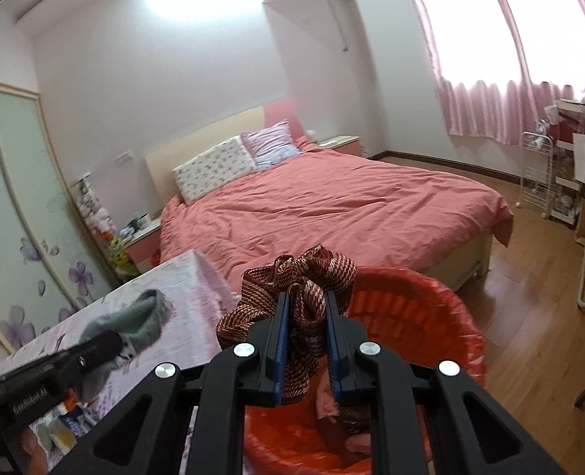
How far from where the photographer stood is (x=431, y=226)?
76.0cm

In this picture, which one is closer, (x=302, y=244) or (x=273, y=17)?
(x=302, y=244)

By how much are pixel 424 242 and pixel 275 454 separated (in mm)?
717

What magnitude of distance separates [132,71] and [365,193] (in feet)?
7.50

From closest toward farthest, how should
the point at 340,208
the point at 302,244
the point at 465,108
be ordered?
the point at 302,244 < the point at 340,208 < the point at 465,108

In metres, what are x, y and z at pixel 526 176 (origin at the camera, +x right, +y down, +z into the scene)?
(1.859, -0.492, 1.394)

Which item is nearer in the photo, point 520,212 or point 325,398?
point 325,398

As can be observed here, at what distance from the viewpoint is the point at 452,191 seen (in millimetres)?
894

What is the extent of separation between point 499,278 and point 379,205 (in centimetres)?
75.0

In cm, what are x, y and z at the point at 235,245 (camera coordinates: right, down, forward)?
(-24.1, 3.4, 107.6)

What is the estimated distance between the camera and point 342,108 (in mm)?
2576

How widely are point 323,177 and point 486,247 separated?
99.0cm

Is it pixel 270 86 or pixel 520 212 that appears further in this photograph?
pixel 270 86

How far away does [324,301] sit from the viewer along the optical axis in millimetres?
109

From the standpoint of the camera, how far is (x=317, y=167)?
67.74 inches

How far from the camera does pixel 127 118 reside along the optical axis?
180.4 cm

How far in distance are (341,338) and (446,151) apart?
8.953ft

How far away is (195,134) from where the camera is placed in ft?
6.74

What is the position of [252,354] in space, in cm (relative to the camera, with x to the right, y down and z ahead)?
(-1.3, 3.6, 7.3)

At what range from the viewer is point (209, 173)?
6.638ft

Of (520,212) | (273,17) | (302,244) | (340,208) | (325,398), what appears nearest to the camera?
(325,398)

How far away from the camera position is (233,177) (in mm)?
2060

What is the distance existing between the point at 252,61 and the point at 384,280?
99.11 inches
